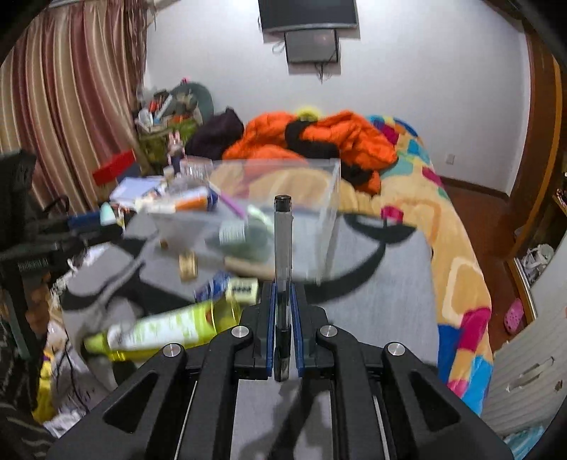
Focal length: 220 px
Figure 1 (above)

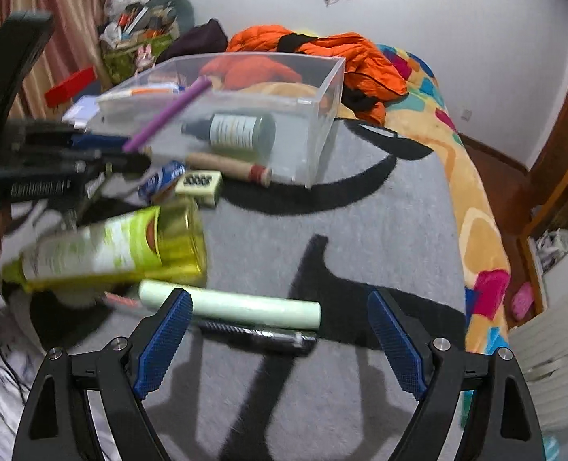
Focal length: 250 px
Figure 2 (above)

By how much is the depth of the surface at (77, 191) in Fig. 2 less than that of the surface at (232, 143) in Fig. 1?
39.1 inches
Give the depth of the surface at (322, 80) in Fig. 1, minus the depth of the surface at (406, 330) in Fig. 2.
51.5 inches
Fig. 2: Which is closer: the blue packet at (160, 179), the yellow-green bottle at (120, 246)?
the yellow-green bottle
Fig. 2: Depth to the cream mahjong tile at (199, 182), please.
7.3 inches
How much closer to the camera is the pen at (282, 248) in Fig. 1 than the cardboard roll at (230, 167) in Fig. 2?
4.2 inches
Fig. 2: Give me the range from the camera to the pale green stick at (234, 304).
5.1 inches
